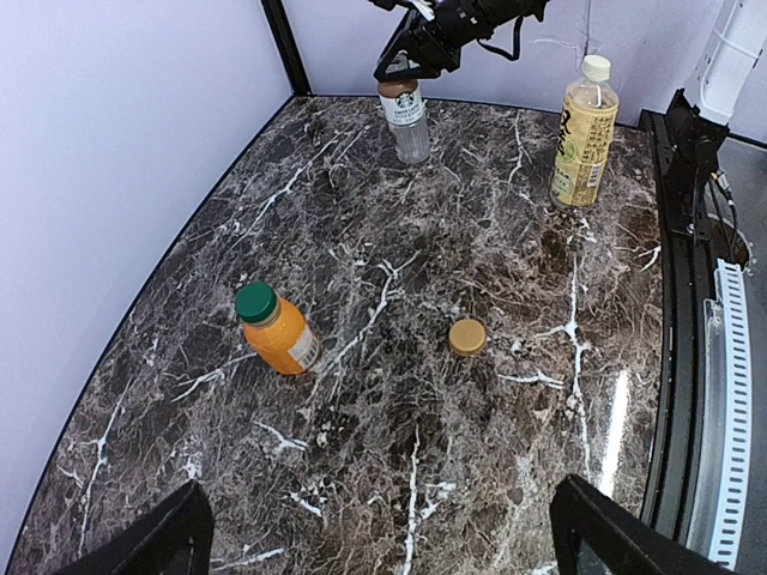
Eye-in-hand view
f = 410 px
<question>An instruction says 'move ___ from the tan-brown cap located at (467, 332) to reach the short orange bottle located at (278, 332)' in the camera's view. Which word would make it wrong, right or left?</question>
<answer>right</answer>
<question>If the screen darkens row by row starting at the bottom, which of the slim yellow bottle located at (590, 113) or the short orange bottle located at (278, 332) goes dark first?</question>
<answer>the short orange bottle</answer>
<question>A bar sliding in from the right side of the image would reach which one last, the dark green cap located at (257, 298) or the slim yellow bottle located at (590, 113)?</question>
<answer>the dark green cap</answer>
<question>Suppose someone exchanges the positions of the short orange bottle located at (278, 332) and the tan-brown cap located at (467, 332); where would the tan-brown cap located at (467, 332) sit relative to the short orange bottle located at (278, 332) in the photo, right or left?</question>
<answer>left</answer>
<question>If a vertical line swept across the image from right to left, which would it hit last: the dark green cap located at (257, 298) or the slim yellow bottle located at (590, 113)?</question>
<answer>the dark green cap</answer>
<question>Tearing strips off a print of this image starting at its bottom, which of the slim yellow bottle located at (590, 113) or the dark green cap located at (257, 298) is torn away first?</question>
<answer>the dark green cap</answer>
